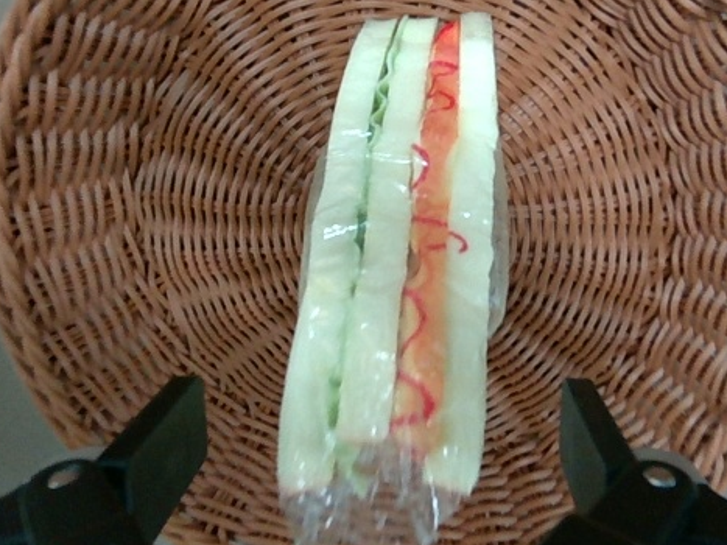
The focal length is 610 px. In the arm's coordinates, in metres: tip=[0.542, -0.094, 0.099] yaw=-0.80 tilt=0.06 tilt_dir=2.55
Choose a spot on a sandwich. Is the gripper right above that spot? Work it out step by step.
Sandwich: at (405, 265)
Going straight down, the gripper lands at: (387, 388)
Offset right in the image ≈ 0.005 m
Offset up in the image ≈ 0.035 m
Image right, in the arm's axes = (cos(yaw), sin(yaw)) = (cos(-0.80), sin(-0.80)) = (0.697, -0.717)
Image up, in the arm's axes = (-sin(yaw), cos(yaw)) = (0.717, 0.697)
Move = offset right · image right + offset up · image up = 0.005 · (0.697, -0.717) + 0.035 · (0.717, 0.697) = (0.029, 0.021) m
Target = tip + move = (0.542, -0.094) + (0.029, 0.021) = (0.571, -0.073) m
Length of the move = √(0.029² + 0.021²) = 0.036 m
Lined up (within 0.02 m)? 0.036 ≥ 0.02, so no
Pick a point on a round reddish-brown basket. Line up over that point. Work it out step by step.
Round reddish-brown basket: at (133, 125)
Going straight down, the gripper lands at: (387, 388)
Offset right in the image ≈ -0.114 m
Offset up in the image ≈ 0.066 m
Image right, in the arm's axes = (cos(yaw), sin(yaw)) = (cos(-0.80), sin(-0.80)) = (0.697, -0.717)
Image up, in the arm's axes = (-sin(yaw), cos(yaw)) = (0.717, 0.697)
Move = offset right · image right + offset up · image up = -0.114 · (0.697, -0.717) + 0.066 · (0.717, 0.697) = (-0.032, 0.128) m
Target = tip + move = (0.542, -0.094) + (-0.032, 0.128) = (0.510, 0.034) m
Length of the move = √((-0.032)² + 0.128²) = 0.132 m
Lined up before the move (within 0.02 m)? 0.132 ≥ 0.02, so no
